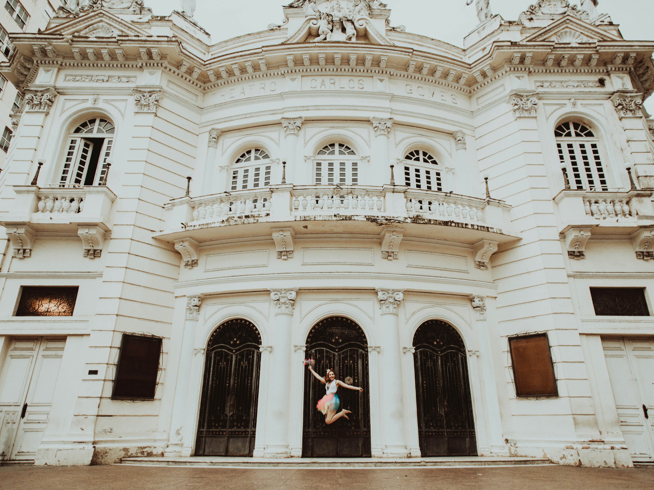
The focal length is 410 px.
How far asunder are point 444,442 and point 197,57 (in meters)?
14.1

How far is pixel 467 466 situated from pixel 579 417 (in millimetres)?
3251

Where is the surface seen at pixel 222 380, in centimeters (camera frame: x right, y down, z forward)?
(-281, 367, 1123)

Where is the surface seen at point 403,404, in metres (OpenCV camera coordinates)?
(1.94, 4.04, 10.41)

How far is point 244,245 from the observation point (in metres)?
12.0

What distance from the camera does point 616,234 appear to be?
460 inches

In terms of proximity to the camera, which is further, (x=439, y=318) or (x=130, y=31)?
(x=130, y=31)

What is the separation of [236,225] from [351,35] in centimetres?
821

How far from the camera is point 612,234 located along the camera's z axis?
11.7m

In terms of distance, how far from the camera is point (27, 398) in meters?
10.7

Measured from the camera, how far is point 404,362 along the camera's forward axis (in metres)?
10.9

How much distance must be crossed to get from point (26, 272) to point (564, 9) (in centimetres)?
2011

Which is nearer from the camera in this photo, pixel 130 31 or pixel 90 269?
pixel 90 269

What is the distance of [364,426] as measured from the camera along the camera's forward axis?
10.3 metres

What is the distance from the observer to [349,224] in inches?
441

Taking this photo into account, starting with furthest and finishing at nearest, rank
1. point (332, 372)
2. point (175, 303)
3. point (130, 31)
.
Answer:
point (130, 31) → point (175, 303) → point (332, 372)

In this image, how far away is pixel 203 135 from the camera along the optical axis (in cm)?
1430

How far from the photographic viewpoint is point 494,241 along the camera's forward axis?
1188 cm

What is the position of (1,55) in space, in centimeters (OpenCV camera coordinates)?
(-2049, -1199, 2658)

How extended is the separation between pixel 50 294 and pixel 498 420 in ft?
41.2

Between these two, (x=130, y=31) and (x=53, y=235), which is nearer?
(x=53, y=235)

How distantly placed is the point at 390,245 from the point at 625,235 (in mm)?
6856

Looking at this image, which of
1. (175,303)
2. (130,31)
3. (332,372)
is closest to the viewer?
(332,372)
